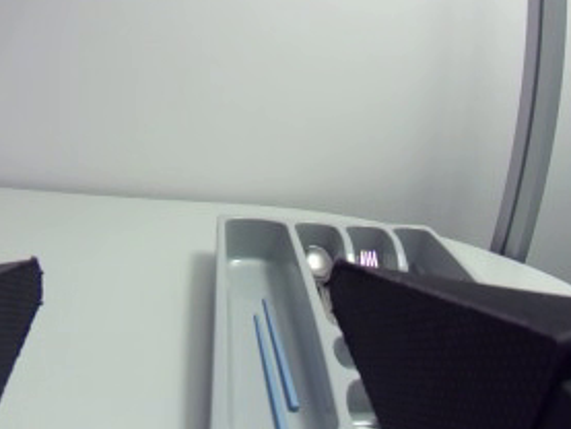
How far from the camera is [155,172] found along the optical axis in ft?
2.577

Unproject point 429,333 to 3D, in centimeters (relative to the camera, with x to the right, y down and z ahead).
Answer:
(2.7, 2.2, 8.1)

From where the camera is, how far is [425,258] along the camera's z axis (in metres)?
0.594

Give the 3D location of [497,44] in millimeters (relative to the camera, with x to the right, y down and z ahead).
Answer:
(455, -328, 858)

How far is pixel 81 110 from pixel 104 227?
23.3cm

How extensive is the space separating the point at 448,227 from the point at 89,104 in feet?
2.468

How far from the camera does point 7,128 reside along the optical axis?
2.284ft

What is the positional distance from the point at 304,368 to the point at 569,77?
935 mm

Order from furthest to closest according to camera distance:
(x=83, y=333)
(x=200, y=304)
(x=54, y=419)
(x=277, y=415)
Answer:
1. (x=200, y=304)
2. (x=83, y=333)
3. (x=277, y=415)
4. (x=54, y=419)

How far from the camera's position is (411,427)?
0.086 m

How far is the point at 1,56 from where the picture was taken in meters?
0.651

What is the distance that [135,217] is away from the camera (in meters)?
0.682

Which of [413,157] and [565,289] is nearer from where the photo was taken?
[565,289]

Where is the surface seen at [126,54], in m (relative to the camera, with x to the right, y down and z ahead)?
(-0.257, -0.262, 0.706)

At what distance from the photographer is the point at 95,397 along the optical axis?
0.316 m

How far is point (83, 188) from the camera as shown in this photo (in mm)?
764

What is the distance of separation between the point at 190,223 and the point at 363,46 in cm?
43.6

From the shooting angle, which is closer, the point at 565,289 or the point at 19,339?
the point at 19,339

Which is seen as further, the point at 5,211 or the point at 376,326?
the point at 5,211

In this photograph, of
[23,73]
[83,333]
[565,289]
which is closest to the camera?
[83,333]

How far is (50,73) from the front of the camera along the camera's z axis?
0.684 metres

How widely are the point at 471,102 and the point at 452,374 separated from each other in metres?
0.916
